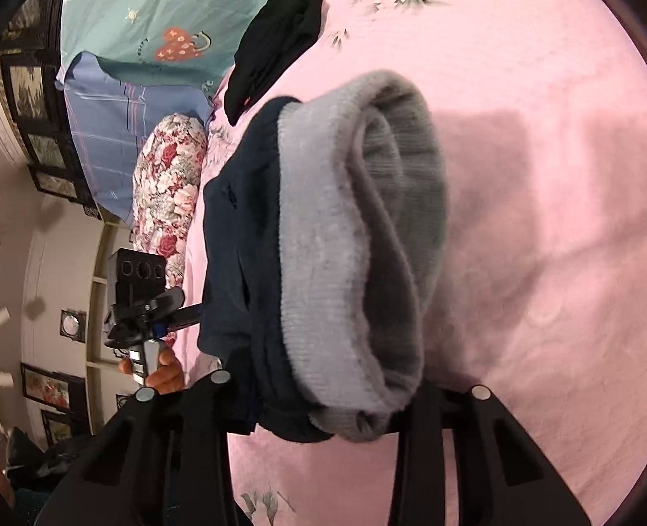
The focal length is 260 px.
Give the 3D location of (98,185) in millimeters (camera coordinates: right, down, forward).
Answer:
(-1349, -470, 1069)

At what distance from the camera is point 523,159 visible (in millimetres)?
75

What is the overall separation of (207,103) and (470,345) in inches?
30.17

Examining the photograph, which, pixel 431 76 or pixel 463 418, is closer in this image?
pixel 463 418

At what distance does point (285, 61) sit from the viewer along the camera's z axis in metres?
0.288

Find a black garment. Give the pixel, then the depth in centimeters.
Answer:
(275, 41), 27.1 centimeters

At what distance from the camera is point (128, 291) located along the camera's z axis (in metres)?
0.238

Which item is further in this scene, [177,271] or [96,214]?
[96,214]

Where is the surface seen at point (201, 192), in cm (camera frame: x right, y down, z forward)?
(-31.6, -18.3, 60.5)

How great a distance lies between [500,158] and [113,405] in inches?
118.58

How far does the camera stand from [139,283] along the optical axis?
257mm

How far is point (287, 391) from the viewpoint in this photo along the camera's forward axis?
71mm

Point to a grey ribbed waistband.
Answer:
[318, 248]

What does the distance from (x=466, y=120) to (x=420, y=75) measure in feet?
0.184

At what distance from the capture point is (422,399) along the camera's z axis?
2.68 inches

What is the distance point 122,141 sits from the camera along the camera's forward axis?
0.756 m

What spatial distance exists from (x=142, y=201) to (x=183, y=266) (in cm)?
40.2

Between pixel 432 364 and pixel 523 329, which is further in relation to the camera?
pixel 432 364

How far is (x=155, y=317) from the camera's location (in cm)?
19.8
